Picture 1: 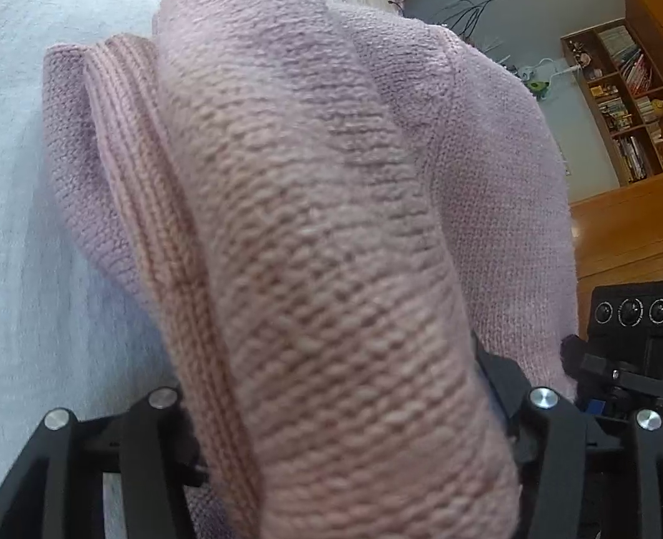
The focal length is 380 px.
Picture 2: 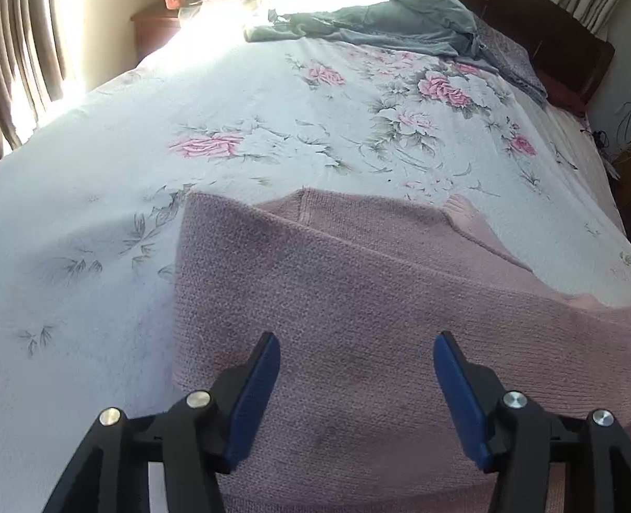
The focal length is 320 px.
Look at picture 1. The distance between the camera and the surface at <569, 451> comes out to 0.06 m.
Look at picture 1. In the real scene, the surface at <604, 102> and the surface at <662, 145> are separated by 0.51 m, point to point.
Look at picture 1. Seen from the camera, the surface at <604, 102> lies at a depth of 1.90 m.
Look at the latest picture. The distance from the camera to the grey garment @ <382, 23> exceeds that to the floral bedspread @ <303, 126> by 0.28 m.
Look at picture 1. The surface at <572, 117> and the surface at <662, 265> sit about 1.29 m from each other.
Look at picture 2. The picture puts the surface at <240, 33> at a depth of 0.63 m.
